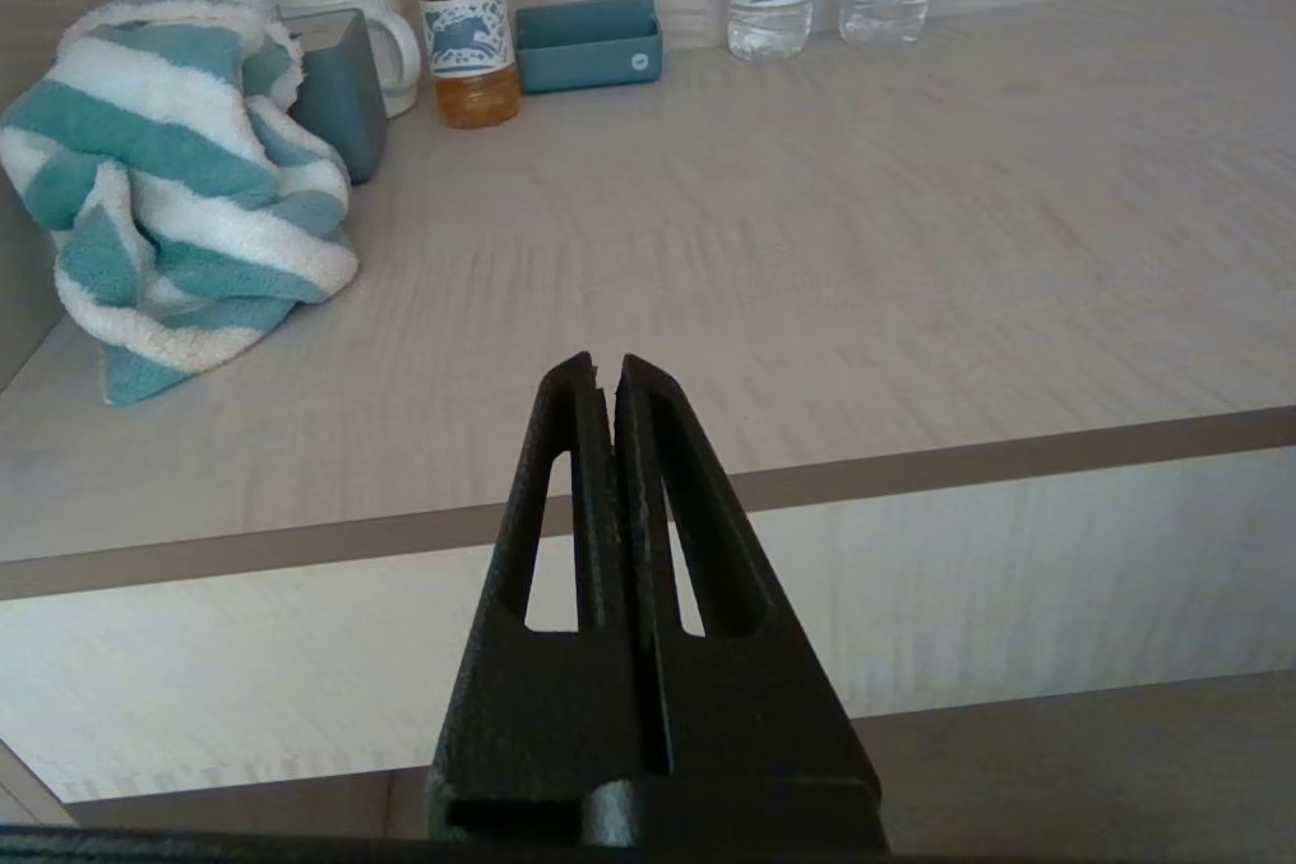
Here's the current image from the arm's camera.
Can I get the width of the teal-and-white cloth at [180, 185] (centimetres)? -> 13 centimetres
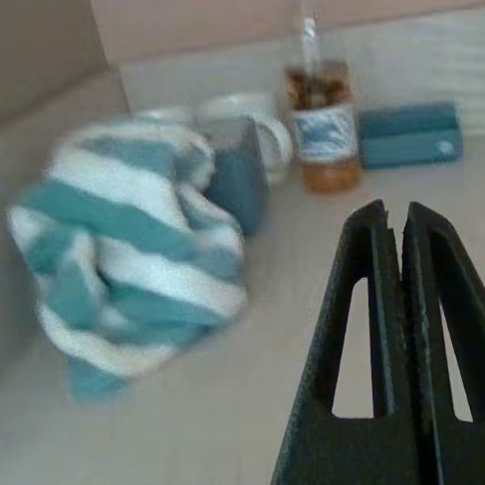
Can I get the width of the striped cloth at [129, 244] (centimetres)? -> 15 centimetres
